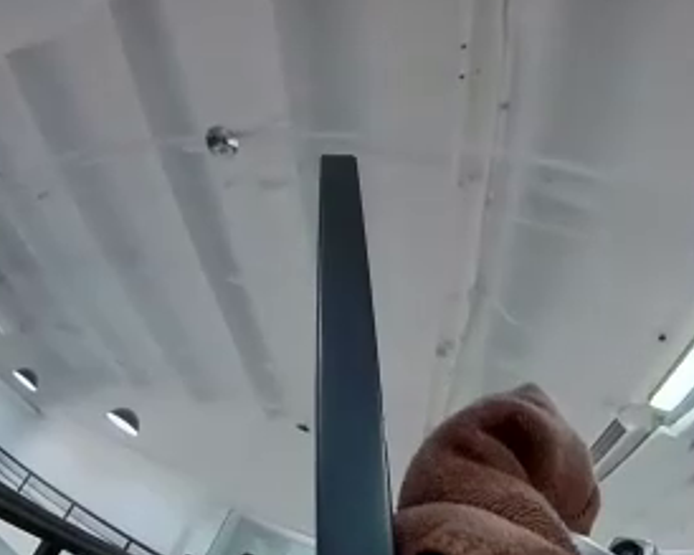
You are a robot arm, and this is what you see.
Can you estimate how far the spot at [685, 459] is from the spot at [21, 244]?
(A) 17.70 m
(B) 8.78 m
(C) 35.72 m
(B) 8.78 m
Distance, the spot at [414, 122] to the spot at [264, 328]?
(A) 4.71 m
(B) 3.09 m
(B) 3.09 m
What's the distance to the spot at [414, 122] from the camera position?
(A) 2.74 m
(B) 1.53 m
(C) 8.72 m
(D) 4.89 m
(A) 2.74 m
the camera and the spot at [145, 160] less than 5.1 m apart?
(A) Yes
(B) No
(A) Yes
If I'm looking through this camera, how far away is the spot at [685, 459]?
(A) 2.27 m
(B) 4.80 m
(A) 2.27 m
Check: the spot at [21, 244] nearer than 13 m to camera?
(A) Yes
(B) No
(A) Yes
